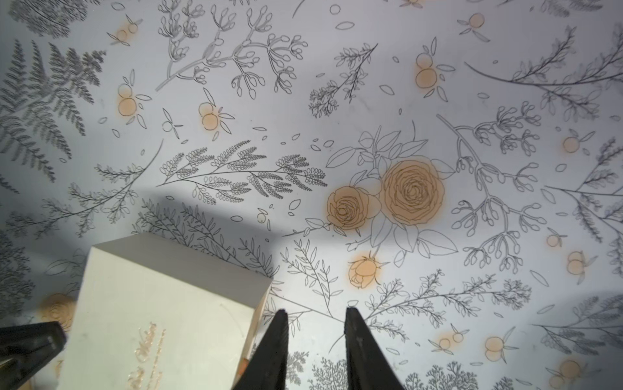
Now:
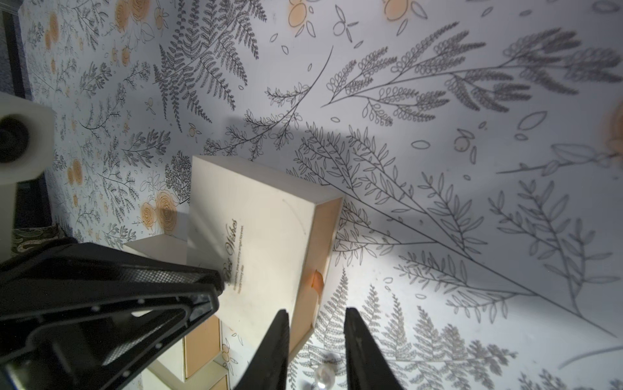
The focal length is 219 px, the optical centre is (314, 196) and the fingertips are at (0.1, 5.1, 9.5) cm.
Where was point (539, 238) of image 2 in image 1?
[308, 274]
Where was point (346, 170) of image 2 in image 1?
[183, 240]
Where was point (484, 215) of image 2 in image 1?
[279, 264]
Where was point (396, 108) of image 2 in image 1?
[217, 192]
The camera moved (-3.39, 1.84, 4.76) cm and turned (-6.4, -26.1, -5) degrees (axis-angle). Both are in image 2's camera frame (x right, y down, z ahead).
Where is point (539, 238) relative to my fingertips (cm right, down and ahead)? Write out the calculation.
Match in image 1: (308, 274)
Lens distortion: small
With the camera's turn undone = (308, 274) rotated by (6.4, 26.1, 5) degrees = (406, 256)
Disparity in x = 406 − 539 = -133 px
Pixels from centre = 406 − 314 = 92 px
Depth = (focal length × move right − pixels from centre × move ahead) ÷ disparity = (219 × (-3.39) − 92 × 4.76) ÷ (-133) = (-742.41 − 437.92) ÷ (-133) = -1180.33 ÷ (-133) = 8.9 cm
Right of the camera = (x − centre x) × depth ÷ focal length = (539 − 314) × 8.9 ÷ 219 = 9.1 cm
Down from the camera = (y − centre y) × depth ÷ focal length = (238 − 196) × 8.9 ÷ 219 = 1.7 cm
Offset = (right, down, depth) − fingertips = (9.1, 1.7, 8.9) − (0.1, 5.1, 9.5) = (9.0, -3.4, -0.6) cm
Would closing now pinch that exact spot? no
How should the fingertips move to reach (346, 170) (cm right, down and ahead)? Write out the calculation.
Match in image 1: (183, 240)
Lens distortion: small
With the camera's turn undone = (183, 240) rotated by (6.4, 26.1, 5) degrees = (295, 205)
Disparity in x = 295 − 346 = -51 px
Pixels from centre = 295 − 314 = -19 px
Depth = (focal length × move right − pixels from centre × move ahead) ÷ disparity = (219 × (-3.39) − (-19) × 4.76) ÷ (-51) = (-742.41 − (-90.44)) ÷ (-51) = -651.97 ÷ (-51) = 12.8 cm
Right of the camera = (x − centre x) × depth ÷ focal length = (346 − 314) × 12.8 ÷ 219 = 1.9 cm
Down from the camera = (y − centre y) × depth ÷ focal length = (170 − 196) × 12.8 ÷ 219 = -1.5 cm
Offset = (right, down, depth) − fingertips = (1.9, -1.5, 12.8) − (0.1, 5.1, 9.5) = (1.8, -6.6, 3.3) cm
Would closing now pinch that exact spot? no
